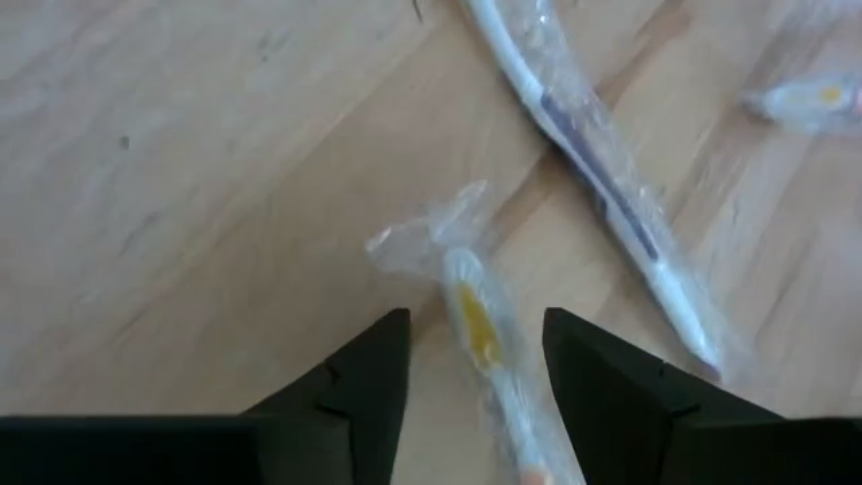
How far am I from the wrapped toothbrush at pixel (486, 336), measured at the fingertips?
0.9 cm.

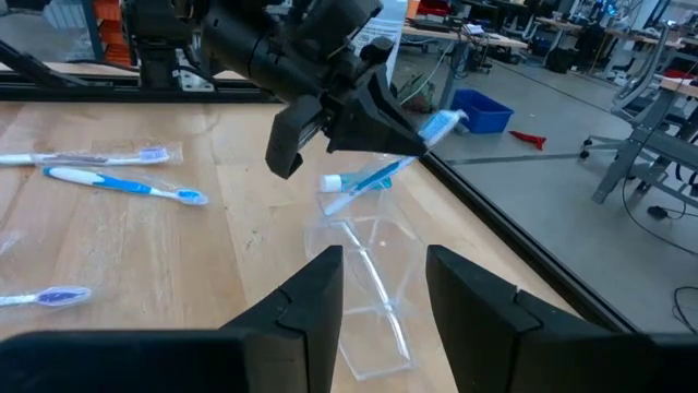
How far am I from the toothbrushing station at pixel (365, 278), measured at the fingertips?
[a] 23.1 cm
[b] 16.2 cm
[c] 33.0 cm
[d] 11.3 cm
[a]

